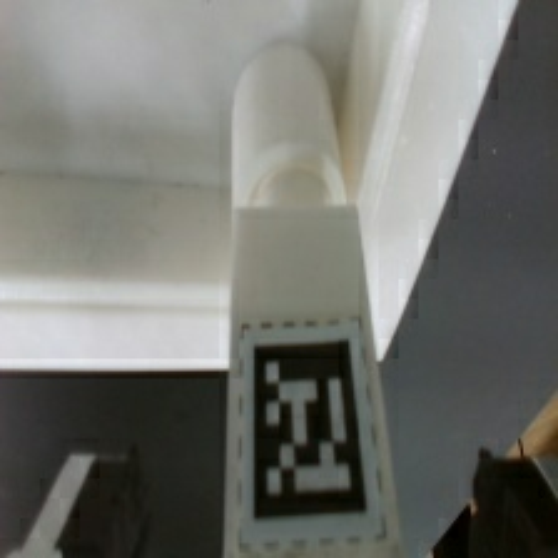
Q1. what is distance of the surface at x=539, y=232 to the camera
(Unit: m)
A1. Somewhere near 0.177m.

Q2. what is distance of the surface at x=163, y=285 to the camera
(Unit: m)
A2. Somewhere near 0.128m.

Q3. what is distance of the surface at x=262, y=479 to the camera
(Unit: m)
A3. Somewhere near 0.075m.

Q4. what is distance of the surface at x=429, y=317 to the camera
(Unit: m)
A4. Somewhere near 0.199m.

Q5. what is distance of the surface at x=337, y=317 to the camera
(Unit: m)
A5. Somewhere near 0.087m.

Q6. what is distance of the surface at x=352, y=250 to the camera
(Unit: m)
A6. Somewhere near 0.093m.

